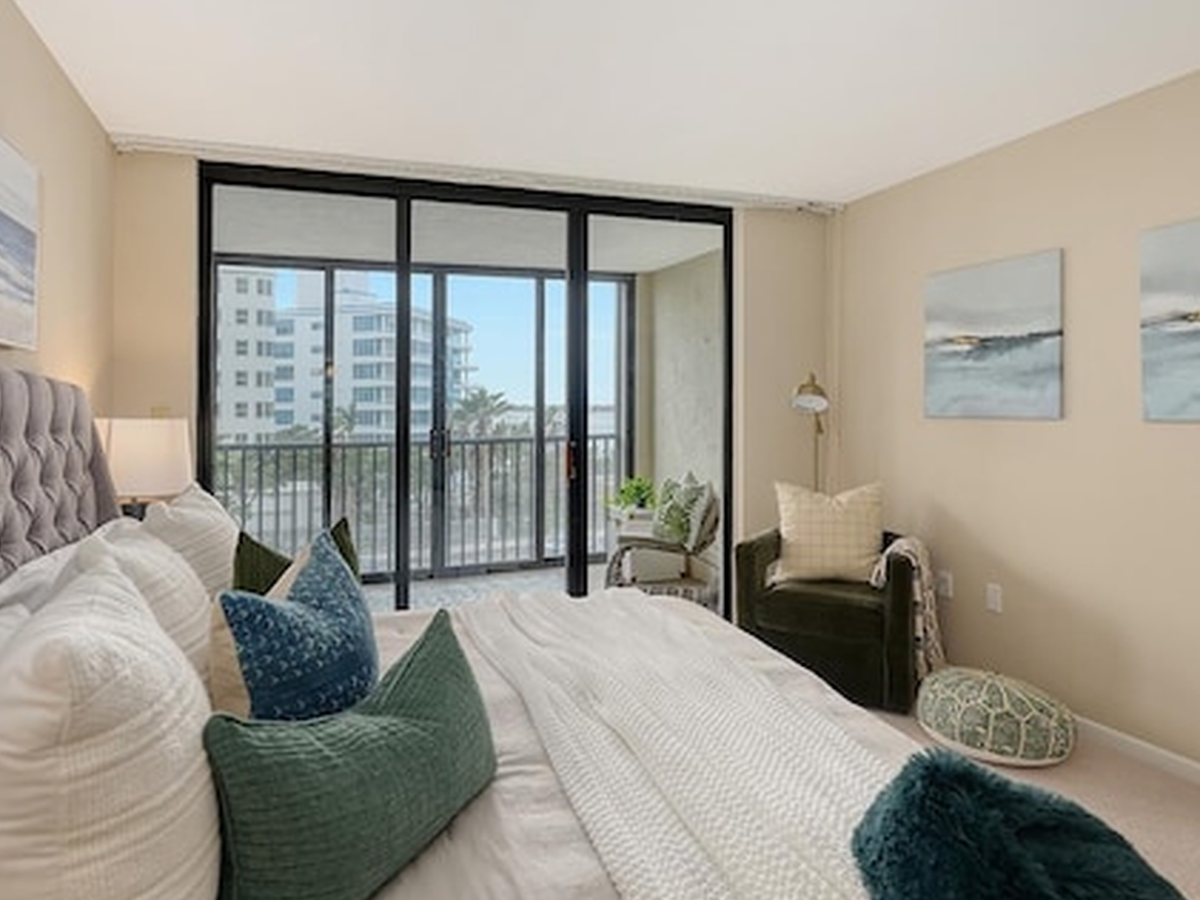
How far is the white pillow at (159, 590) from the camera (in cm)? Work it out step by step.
Endpoints: (59, 572), (207, 659)
True size: about 33.1 cm
Size in the image = sqrt((207 - 59)^2 + (659 - 572)^2) = 172 px
Focal length: about 700 px
Distance = focal length * true size / size in the image = 700 * 33.1 / 172 = 134.7 cm
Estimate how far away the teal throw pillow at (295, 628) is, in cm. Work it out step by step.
Endpoints: (323, 533), (323, 718)
True size: about 30.8 cm
Size in the image = 718 - 533 = 185 px
Distance = focal length * true size / size in the image = 700 * 30.8 / 185 = 116.5 cm
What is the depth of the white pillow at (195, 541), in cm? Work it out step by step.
Endpoints: (148, 505), (232, 587)
True size: about 29.6 cm
Size in the image = sqrt((232 - 148)^2 + (587 - 505)^2) = 117 px
Distance = focal length * true size / size in the image = 700 * 29.6 / 117 = 177.1 cm
